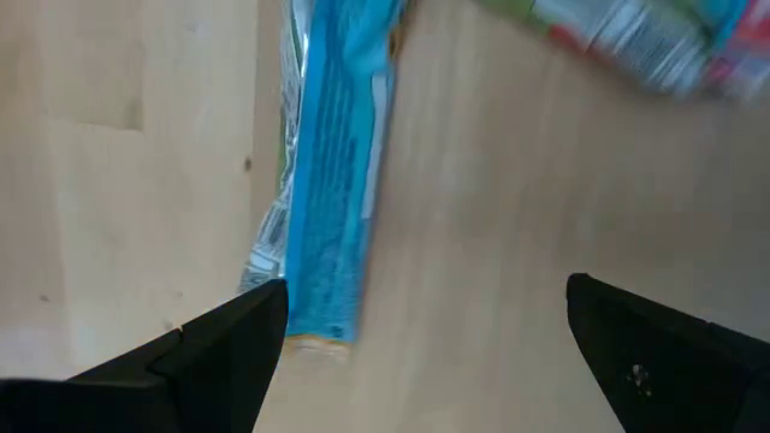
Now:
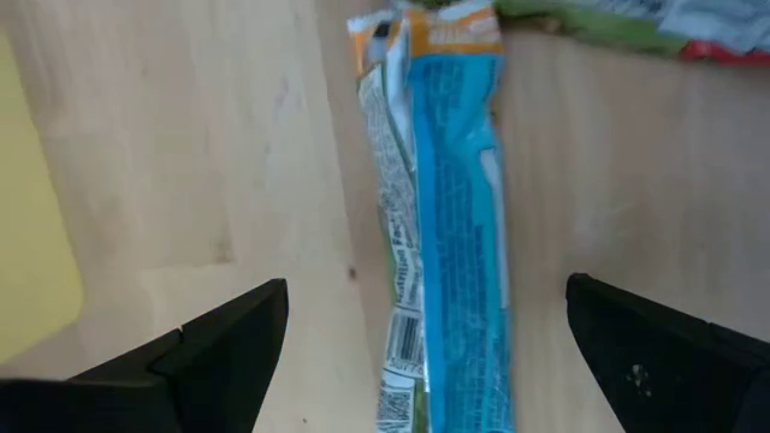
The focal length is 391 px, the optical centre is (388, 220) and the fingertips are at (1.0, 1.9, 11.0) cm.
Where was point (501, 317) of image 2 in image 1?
[360, 225]
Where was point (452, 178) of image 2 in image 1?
[339, 87]
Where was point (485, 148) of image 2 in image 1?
[378, 74]
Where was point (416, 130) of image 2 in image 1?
[313, 32]
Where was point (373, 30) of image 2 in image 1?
out of view
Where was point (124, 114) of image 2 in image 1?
out of view
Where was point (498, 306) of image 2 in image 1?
[359, 214]
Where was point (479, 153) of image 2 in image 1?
[371, 76]
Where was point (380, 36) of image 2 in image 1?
out of view
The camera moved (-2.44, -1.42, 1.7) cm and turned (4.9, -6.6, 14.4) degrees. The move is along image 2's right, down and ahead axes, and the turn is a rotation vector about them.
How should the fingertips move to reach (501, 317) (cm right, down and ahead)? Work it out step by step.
In image 1: (360, 225)
Lens distortion: small
Without the rotation = (360, 225) rotated by (-4.9, 6.6, -14.4) degrees = (411, 259)
Disparity in x = 411 - 501 = -90 px
Pixels from centre = 411 - 388 = 23 px
Depth = (focal length × move right - pixels from centre × move ahead) / disparity = (391 × (-2.44) - 23 × 1.7) / (-90) = (-954.04 - 39.1) / (-90) = -993.14 / (-90) = 11.0 cm
Right of the camera = (x - centre x) × depth / focal length = (501 - 388) × 11.0 / 391 = 3.2 cm
Down from the camera = (y - centre y) × depth / focal length = (317 - 220) × 11.0 / 391 = 2.7 cm
Offset = (right, down, depth) - fingertips = (3.2, 2.7, 11.0) - (1.0, 1.9, 11.0) = (2.2, 0.8, 0.0) cm
Between the fingers? maybe
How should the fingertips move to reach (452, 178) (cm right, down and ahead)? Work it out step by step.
In image 1: (339, 87)
Lens distortion: small
Without the rotation = (339, 87) rotated by (-4.9, 6.6, -14.4) degrees = (358, 134)
Disparity in x = 358 - 452 = -94 px
Pixels from centre = 358 - 388 = -30 px
Depth = (focal length × move right - pixels from centre × move ahead) / disparity = (391 × (-2.44) - (-30) × 1.7) / (-94) = (-954.04 - (-51)) / (-94) = -903.04 / (-94) = 9.6 cm
Right of the camera = (x - centre x) × depth / focal length = (452 - 388) × 9.6 / 391 = 1.6 cm
Down from the camera = (y - centre y) × depth / focal length = (178 - 220) × 9.6 / 391 = -1.0 cm
Offset = (right, down, depth) - fingertips = (1.6, -1.0, 9.6) - (1.0, 1.9, 11.0) = (0.6, -2.9, -1.4) cm
Between the fingers? no
